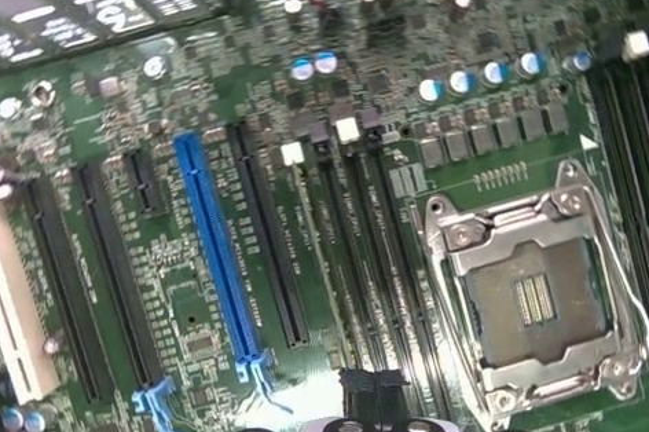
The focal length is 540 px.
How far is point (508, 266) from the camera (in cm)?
21.8
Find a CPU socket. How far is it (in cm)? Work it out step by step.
Location: (538, 296)
Edges: (509, 201), (562, 398)
Size in the image = sqrt((562 - 509)**2 + (398 - 201)**2) = 204 px
Physical size ~ 8.3 cm
Distance = focal length * physical size / size in the image = 540 * 8.3 / 204 = 22.0 cm
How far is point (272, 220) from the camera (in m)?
0.21
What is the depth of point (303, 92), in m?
0.21
